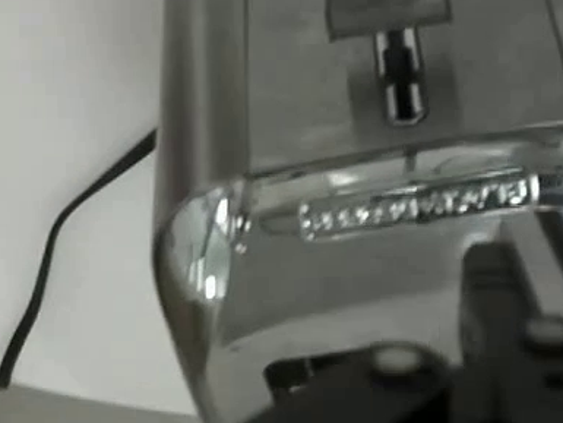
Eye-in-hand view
Which one is farther, camera-wise: the spot at (x=32, y=2) or the spot at (x=375, y=280)?
(1) the spot at (x=32, y=2)
(2) the spot at (x=375, y=280)

(1) the spot at (x=32, y=2)

